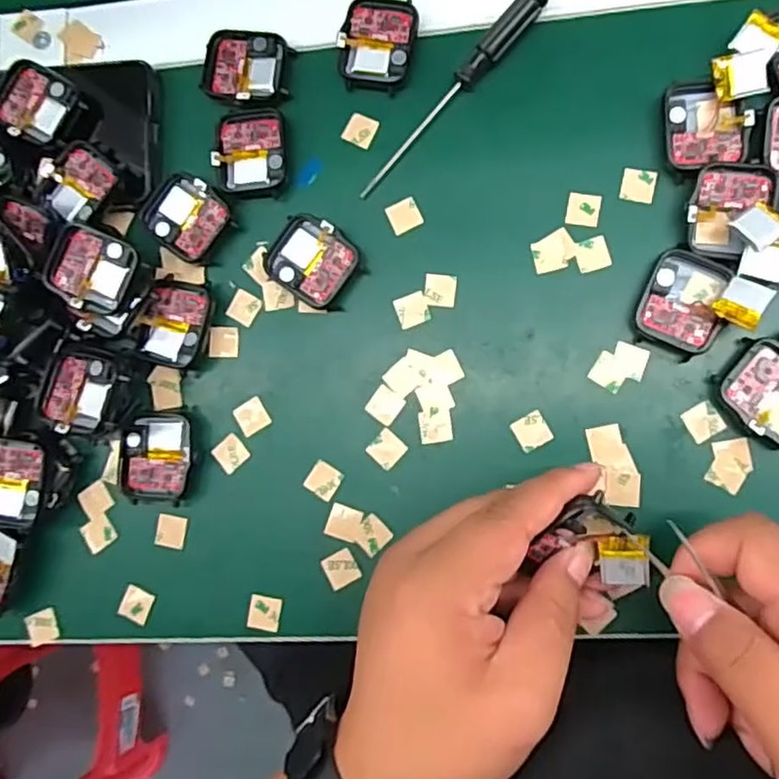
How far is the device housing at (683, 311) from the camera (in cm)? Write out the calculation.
Opposite edges: (706, 259), (665, 347)
Physical size ≈ 4.4 cm
Size in the image = √((706 - 665)² + (347 - 259)²) = 97 px
Focal length ≈ 650 px
Distance from the camera = focal length · physical size / size in the image = 650 · 4.4 / 97 = 29.5 cm
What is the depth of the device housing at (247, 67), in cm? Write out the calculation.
Opposite edges: (203, 67), (288, 67)
Physical size ≈ 4.4 cm
Size in the image = 288 - 203 = 85 px
Distance from the camera = focal length · physical size / size in the image = 650 · 4.4 / 85 = 33.6 cm
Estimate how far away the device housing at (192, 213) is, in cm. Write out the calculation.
Opposite edges: (153, 194), (217, 240)
Physical size ≈ 4.0 cm
Size in the image = √((217 - 153)² + (240 - 194)²) = 79 px
Distance from the camera = focal length · physical size / size in the image = 650 · 4.0 / 79 = 32.9 cm
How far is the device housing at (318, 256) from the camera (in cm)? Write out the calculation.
Opposite edges: (278, 236), (347, 284)
Physical size ≈ 4.2 cm
Size in the image = √((347 - 278)² + (284 - 236)²) = 84 px
Distance from the camera = focal length · physical size / size in the image = 650 · 4.2 / 84 = 32.5 cm
